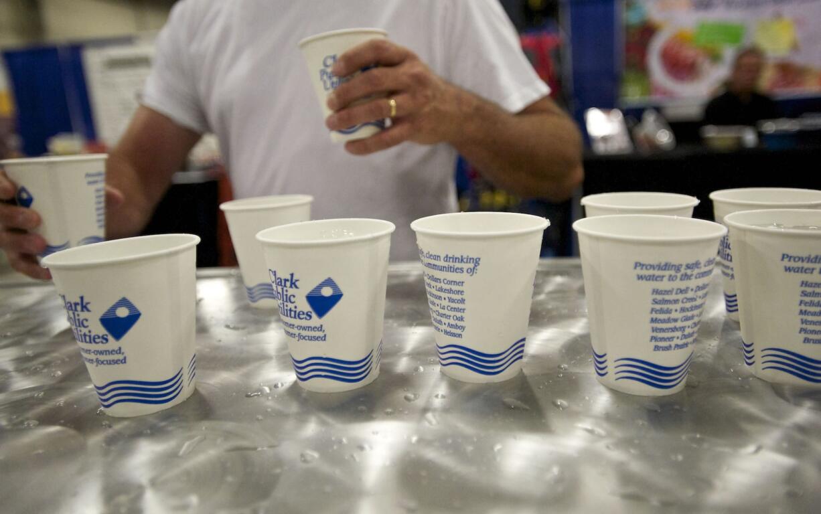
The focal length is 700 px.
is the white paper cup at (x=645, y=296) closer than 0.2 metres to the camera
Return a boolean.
false

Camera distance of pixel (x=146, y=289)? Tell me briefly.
0.351 metres or so.

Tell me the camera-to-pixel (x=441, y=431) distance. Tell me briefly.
It's about 0.325 metres away.

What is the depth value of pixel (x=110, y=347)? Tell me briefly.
It's 0.352 metres away.

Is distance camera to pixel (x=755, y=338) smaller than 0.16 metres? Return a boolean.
false

